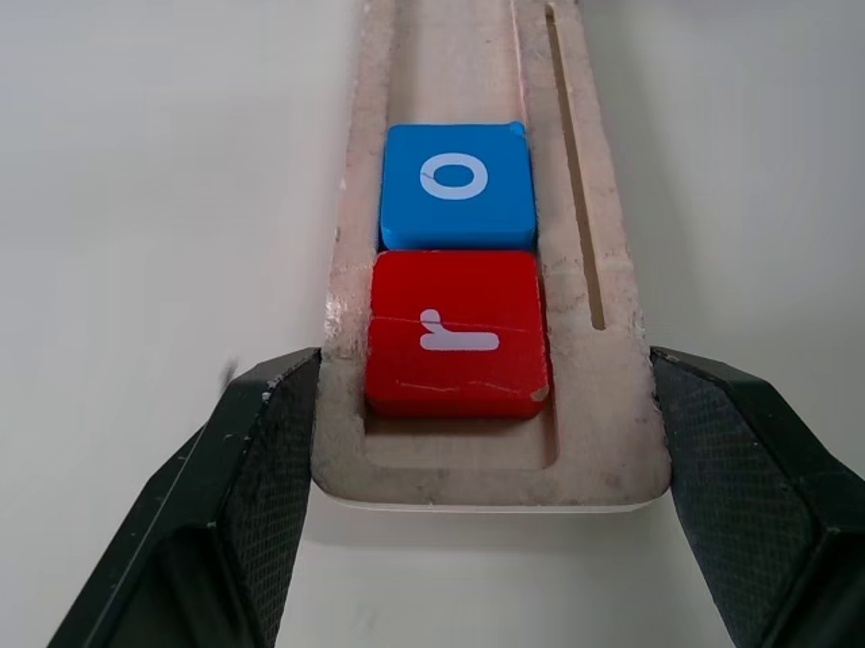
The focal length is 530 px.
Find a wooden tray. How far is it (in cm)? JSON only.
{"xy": [442, 61], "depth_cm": 14.4}
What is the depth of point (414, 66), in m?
0.143
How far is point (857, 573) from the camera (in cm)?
5.7
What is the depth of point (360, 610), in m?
0.094
